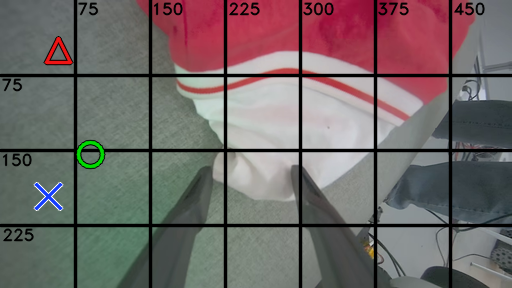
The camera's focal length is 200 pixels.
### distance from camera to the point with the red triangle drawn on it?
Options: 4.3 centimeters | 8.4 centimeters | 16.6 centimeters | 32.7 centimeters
8.4 centimeters

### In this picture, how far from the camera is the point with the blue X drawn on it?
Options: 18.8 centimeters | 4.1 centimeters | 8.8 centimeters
8.8 centimeters

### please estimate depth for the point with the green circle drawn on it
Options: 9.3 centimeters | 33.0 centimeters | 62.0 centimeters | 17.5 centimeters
9.3 centimeters

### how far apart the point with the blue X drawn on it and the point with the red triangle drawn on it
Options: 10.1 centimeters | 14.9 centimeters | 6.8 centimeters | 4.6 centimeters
6.8 centimeters

